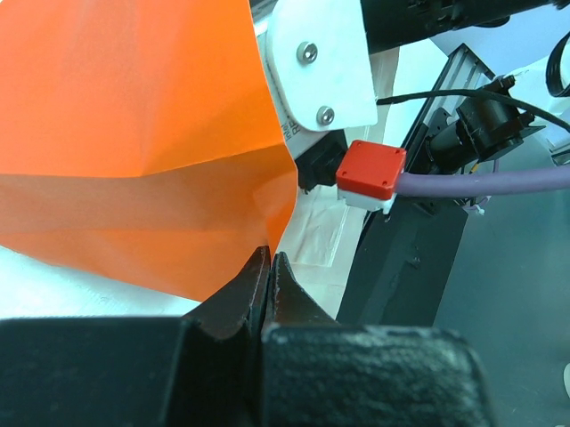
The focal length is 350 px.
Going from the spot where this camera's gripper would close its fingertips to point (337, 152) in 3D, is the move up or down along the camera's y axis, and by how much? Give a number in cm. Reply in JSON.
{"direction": "up", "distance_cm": 3.9}

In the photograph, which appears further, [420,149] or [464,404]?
[420,149]

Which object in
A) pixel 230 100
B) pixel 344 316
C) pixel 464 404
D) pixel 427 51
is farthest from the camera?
pixel 427 51

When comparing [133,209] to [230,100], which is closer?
[230,100]

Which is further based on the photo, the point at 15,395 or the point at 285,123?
the point at 285,123

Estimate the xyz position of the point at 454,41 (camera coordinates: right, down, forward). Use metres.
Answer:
(0.339, -0.348, 0.683)

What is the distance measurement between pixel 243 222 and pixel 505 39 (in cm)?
73.6

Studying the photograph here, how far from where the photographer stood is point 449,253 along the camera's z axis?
1.595ft

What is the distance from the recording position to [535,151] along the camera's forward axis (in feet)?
2.226

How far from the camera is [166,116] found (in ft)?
0.348

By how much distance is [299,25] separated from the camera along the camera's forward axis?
0.090 m

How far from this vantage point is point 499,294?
0.502m

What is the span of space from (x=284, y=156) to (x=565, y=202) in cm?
78.6

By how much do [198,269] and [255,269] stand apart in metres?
0.061

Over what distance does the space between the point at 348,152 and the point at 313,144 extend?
1.2 centimetres

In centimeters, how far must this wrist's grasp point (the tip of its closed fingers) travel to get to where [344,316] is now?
26.2

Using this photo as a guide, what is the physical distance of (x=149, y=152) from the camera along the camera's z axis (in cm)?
11.3

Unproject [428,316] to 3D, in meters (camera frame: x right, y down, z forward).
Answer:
(0.182, 0.123, 0.434)

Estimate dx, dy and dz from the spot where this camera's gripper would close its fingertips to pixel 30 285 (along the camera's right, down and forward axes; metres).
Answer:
(-0.194, 0.036, 0.124)

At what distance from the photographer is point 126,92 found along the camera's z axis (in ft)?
0.367

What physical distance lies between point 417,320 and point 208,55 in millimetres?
413

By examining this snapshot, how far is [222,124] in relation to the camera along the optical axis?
100mm

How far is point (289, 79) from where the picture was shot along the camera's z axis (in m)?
0.093

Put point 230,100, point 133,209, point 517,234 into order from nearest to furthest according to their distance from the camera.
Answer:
point 230,100 < point 133,209 < point 517,234

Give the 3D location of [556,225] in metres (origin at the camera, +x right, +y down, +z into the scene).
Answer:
(0.496, 0.014, 0.628)

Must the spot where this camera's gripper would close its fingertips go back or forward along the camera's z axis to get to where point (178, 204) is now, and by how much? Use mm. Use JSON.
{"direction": "back", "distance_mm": 18}
